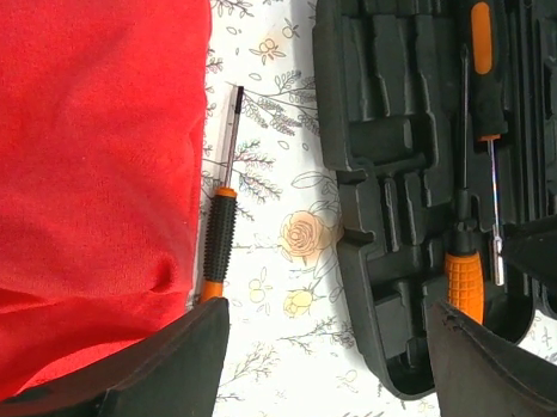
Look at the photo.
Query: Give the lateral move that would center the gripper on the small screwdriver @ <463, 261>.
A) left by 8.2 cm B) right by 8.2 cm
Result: B) right by 8.2 cm
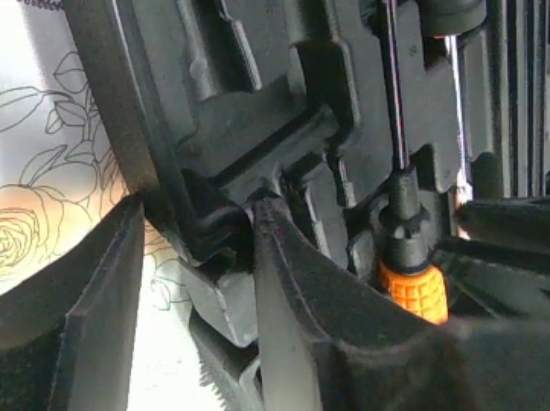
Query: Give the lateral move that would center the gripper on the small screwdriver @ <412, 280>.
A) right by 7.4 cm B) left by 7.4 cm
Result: A) right by 7.4 cm
